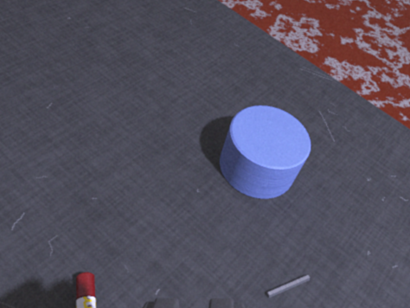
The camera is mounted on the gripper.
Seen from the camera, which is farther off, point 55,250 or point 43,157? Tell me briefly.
Looks like point 43,157.
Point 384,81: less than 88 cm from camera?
no
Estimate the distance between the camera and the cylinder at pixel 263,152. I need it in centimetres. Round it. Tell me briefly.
Estimated at 30 cm.
